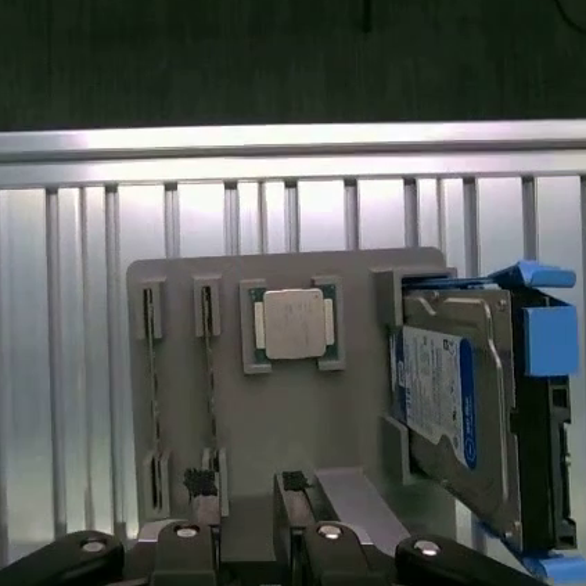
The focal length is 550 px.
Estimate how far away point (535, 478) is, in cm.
20.7
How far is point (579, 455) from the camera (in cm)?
36.5
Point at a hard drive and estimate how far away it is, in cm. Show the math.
Location: (485, 420)
Edge pixels: (475, 288), (486, 524)
Size in pixels = √((486 - 475)² + (524 - 288)²) = 236 px
Physical size ≈ 10.1 cm
Distance = focal length · physical size / size in pixels = 550 · 10.1 / 236 = 23.5 cm
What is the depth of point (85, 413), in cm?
36.3
